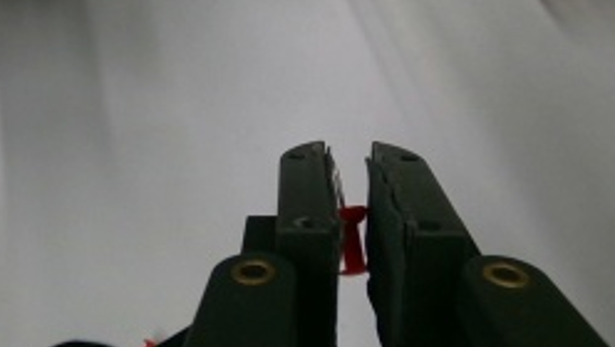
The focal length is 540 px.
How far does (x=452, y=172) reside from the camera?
173mm

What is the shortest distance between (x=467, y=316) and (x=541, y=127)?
0.413ft

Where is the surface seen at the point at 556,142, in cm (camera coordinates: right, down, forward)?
(7.9, -1.0, 17.2)

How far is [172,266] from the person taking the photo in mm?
173

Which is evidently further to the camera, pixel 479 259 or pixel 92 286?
pixel 92 286

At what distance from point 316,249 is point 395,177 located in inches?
0.88

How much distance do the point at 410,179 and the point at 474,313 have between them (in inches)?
1.12

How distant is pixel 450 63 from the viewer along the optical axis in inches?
7.43

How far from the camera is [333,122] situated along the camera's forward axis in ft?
0.609

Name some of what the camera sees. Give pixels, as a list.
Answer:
- small red push pin [353,251]

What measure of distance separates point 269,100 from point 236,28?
0.120 ft

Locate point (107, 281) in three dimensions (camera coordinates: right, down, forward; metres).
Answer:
(-0.064, 0.035, 0.174)

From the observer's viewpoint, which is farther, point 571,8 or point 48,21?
point 48,21

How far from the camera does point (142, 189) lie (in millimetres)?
185

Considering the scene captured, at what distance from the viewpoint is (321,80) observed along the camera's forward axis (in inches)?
7.59

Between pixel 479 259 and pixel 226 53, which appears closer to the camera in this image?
pixel 479 259

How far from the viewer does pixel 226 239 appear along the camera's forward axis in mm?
174

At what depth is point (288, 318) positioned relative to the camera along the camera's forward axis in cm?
6.1
